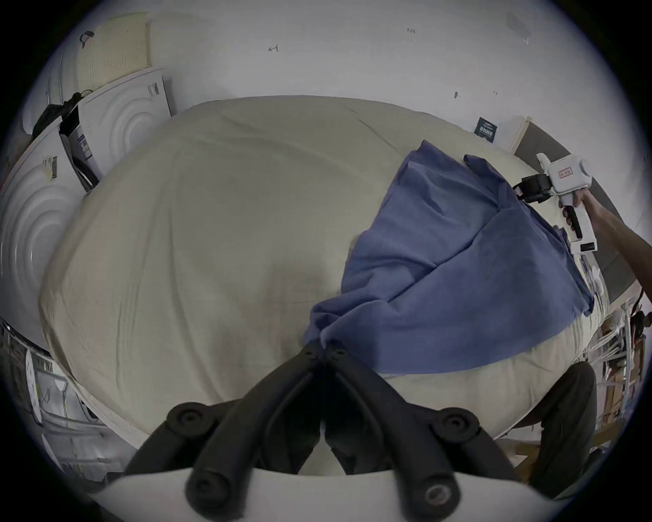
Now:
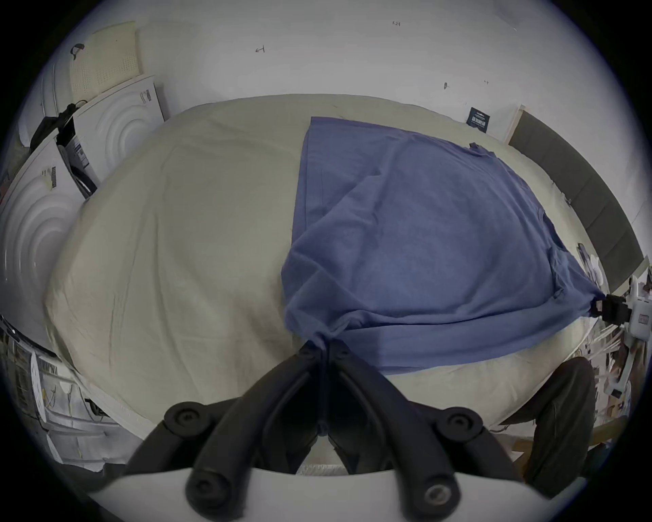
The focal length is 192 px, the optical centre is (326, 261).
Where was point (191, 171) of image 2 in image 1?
[207, 168]
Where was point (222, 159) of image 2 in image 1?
[242, 156]
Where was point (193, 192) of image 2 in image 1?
[211, 191]
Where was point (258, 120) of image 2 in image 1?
[276, 119]
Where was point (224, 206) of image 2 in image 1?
[252, 208]
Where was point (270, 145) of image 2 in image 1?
[294, 146]
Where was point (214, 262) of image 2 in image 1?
[244, 272]
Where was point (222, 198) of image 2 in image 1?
[247, 199]
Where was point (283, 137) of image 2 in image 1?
[306, 138]
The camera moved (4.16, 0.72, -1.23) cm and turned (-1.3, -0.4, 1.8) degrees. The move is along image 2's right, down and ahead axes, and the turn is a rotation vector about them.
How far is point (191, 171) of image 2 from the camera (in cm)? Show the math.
In image 1: (207, 168)
Lens distortion: too large to triangulate
Estimated depth ≈ 25.6 cm
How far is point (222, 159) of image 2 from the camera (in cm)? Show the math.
In image 1: (242, 156)
Lens distortion: too large to triangulate
Estimated depth ≈ 27.2 cm
